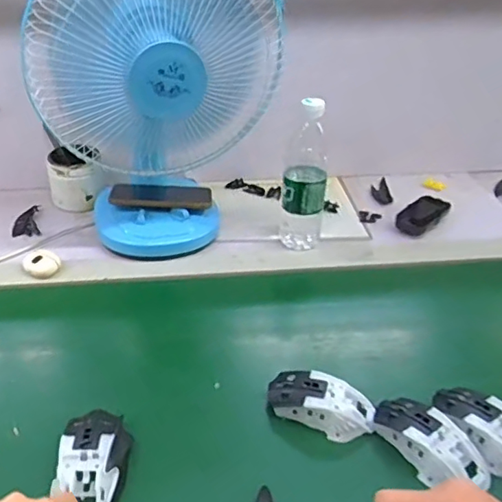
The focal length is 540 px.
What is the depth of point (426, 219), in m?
0.875
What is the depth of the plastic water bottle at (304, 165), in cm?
79.6
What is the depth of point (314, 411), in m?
0.568
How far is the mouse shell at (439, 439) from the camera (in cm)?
54.8
